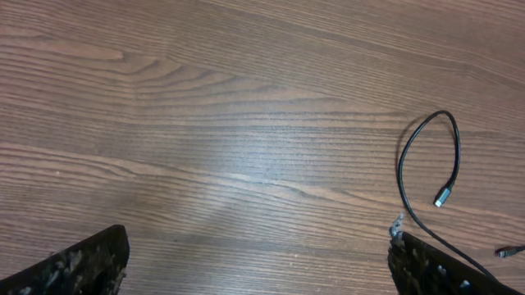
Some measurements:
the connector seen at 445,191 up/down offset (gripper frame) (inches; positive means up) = -5.5
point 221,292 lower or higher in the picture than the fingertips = lower
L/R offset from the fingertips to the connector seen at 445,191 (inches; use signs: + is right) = 9.8
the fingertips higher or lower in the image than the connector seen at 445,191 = lower
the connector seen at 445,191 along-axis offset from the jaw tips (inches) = 9.0
